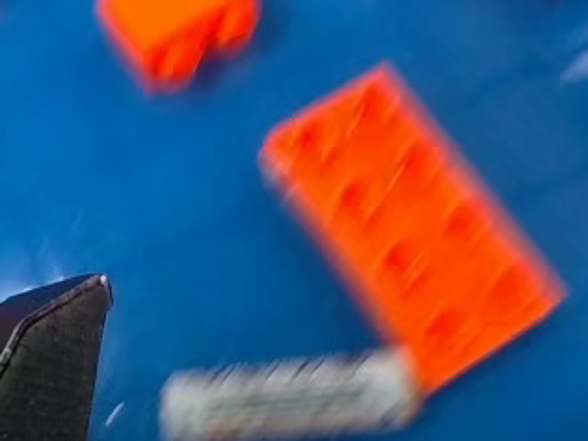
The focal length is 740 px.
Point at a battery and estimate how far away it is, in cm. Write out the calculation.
Pixel: (285, 397)
Endpoints: (159, 415), (418, 387)
Size in pixels = √((418 − 159)² + (415 − 387)²) = 261 px
Real size ≈ 5.1 cm
Distance from the camera = focal length × real size ÷ size in pixels = 740 × 5.1 ÷ 261 = 14.5 cm
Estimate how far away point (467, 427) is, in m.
0.14
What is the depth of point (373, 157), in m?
0.15
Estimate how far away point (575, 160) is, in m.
0.16
